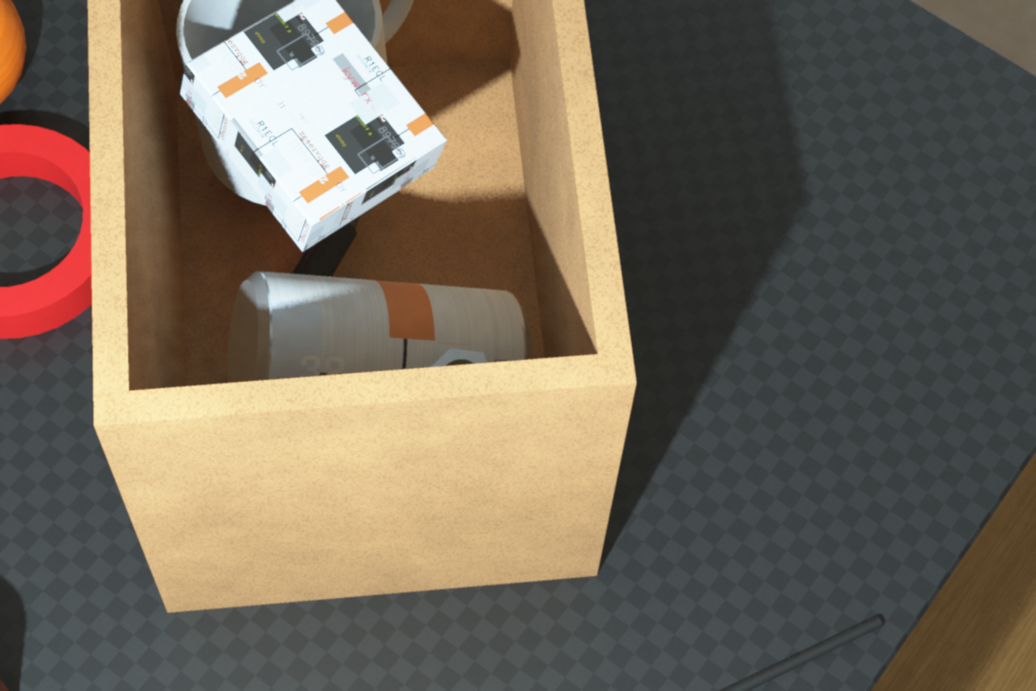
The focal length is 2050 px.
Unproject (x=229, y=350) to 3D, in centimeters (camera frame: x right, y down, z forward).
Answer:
(-12.7, 0.2, 90.5)

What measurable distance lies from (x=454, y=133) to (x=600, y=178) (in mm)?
271

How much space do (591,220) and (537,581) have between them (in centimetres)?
23.2

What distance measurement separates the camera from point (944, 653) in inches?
74.16

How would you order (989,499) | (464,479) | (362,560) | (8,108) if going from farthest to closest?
1. (8,108)
2. (989,499)
3. (362,560)
4. (464,479)

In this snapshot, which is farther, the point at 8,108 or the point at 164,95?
the point at 8,108

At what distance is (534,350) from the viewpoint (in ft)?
3.308

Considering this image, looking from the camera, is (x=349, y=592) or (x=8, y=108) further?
(x=8, y=108)

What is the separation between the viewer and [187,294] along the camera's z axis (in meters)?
1.015

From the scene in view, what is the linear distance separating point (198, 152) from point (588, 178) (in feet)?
1.036

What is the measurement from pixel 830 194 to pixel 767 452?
5.87 inches

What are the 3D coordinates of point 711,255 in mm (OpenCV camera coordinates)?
(98, -46, 1038)

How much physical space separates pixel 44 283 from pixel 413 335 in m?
0.220

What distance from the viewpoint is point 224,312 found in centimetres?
101.2

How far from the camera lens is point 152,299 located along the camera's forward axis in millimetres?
866

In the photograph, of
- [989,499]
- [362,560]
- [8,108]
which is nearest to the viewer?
[362,560]

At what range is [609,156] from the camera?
1.060m

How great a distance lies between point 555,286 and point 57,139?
28.0cm

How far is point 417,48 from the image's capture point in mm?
1063

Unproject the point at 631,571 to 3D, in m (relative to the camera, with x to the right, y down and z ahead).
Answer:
(0.053, 0.106, 0.964)

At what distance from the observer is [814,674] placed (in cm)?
94.6

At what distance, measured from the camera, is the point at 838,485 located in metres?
0.986
